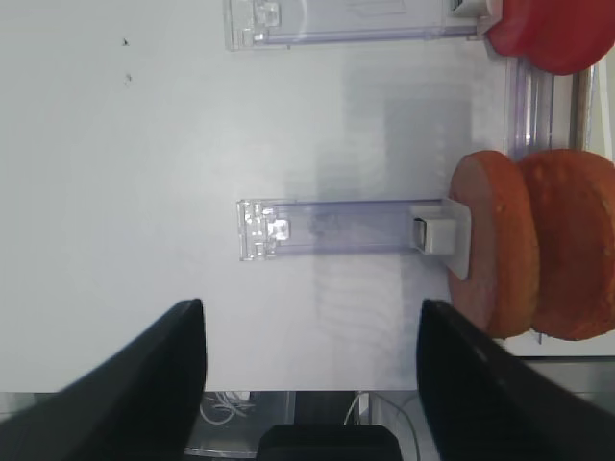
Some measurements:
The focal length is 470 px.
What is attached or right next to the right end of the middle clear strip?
a small white block and an orange-brown disc

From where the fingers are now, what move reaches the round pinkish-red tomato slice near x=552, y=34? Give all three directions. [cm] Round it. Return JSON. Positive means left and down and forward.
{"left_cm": -12, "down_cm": -7, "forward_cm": 14}

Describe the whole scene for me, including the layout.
A white surface holds two clear plastic rail-like strips lying horizontally, one at the top edge and one near the middle. Rounded reddish and orange-brown disc-like pieces sit along the right side, with a small white block where the middle strip meets one of them. Blurry dark gripper fingers show at the lower left and lower right, with a dark rounded object and thin wires between them.

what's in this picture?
A close-up view of a white surface with clear plastic strips and reddish, rounded disc-like pieces on the right, with dark gripper fingers in the foreground.

